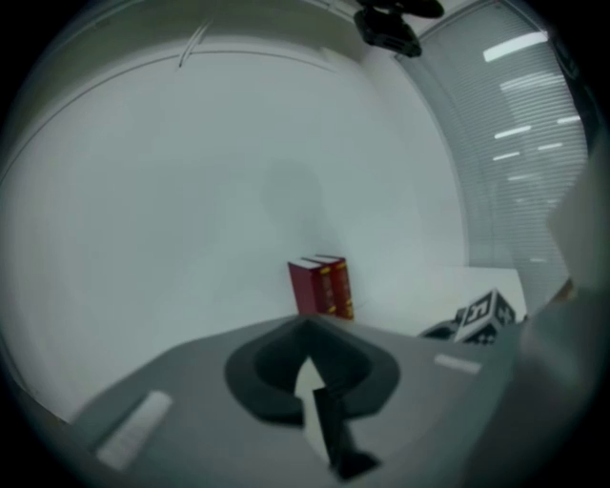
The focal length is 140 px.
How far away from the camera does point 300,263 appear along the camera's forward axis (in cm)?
38.3

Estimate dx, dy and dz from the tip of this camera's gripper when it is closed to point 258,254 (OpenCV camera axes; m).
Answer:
(-0.149, -0.023, 0.307)

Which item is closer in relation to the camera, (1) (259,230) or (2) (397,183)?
(1) (259,230)

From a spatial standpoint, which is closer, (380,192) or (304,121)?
(304,121)

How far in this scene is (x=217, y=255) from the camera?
370 mm

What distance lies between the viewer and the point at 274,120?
43.4cm

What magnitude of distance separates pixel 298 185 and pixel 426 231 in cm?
88.8

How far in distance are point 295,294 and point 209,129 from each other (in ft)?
2.035

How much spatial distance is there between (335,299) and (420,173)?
38.95 inches

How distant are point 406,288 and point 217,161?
40.50 inches

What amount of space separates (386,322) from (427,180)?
89.0 cm

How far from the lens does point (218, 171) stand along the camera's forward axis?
0.368 meters

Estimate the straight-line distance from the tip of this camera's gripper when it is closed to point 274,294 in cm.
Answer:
35.7

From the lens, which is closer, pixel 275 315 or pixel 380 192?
pixel 275 315

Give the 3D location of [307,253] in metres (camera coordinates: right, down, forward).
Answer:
(0.004, 0.031, 0.481)

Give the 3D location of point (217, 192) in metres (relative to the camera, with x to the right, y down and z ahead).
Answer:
(-0.258, -0.152, 0.369)

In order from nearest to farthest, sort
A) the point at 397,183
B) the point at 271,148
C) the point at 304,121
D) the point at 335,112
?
the point at 271,148 → the point at 304,121 → the point at 335,112 → the point at 397,183

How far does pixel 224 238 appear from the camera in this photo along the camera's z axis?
378mm

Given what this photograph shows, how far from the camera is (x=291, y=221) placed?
1.508ft

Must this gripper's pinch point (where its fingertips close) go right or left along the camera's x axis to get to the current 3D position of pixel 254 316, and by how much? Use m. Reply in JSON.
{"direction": "left", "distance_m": 0.170}

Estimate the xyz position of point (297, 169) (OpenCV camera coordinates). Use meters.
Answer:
(-0.029, -0.263, 0.470)

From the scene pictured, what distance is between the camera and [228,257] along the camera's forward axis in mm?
381

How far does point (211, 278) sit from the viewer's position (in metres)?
0.360

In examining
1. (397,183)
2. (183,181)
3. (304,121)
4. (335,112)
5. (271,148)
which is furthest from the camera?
(397,183)

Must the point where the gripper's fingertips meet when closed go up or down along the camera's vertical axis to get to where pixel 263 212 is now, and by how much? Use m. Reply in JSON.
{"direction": "up", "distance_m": 0.151}

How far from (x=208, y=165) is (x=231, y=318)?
1.541ft

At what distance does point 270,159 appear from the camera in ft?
1.416
